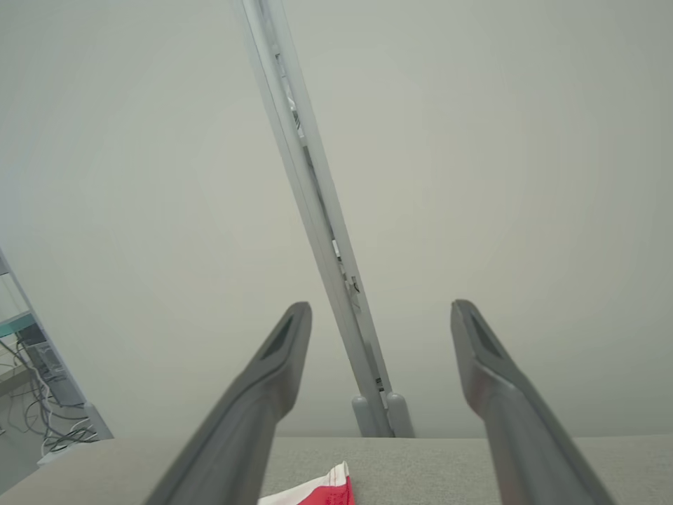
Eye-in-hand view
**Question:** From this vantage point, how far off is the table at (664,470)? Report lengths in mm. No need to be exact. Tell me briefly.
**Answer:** Around 270 millimetres.

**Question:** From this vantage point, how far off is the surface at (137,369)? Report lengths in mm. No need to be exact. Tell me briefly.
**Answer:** Around 969 millimetres.

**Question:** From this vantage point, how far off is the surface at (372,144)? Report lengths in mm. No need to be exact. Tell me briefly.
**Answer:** Around 534 millimetres.

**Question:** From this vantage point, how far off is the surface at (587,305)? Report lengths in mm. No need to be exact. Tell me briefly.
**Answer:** Around 472 millimetres.

